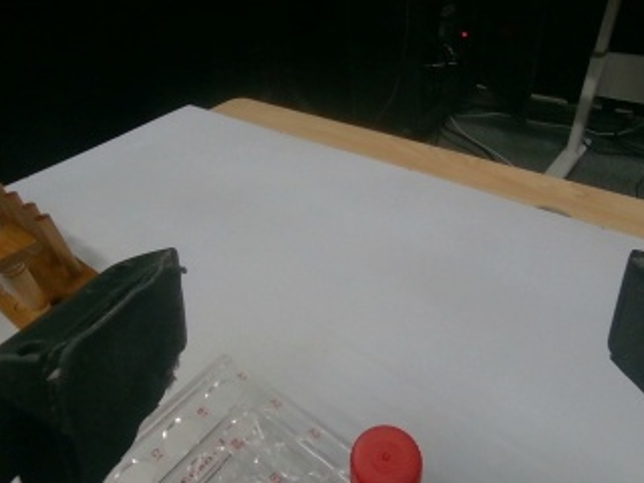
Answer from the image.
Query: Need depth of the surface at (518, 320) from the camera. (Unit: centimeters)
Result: 30.9 centimeters.
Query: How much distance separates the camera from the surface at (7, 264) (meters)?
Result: 0.293 meters.
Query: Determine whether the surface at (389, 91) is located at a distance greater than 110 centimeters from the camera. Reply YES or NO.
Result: YES.
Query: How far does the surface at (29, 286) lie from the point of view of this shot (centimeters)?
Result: 32.2 centimeters.
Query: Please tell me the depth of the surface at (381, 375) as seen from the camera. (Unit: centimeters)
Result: 28.9 centimeters.
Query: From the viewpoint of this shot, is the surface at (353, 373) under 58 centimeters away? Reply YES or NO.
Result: YES.
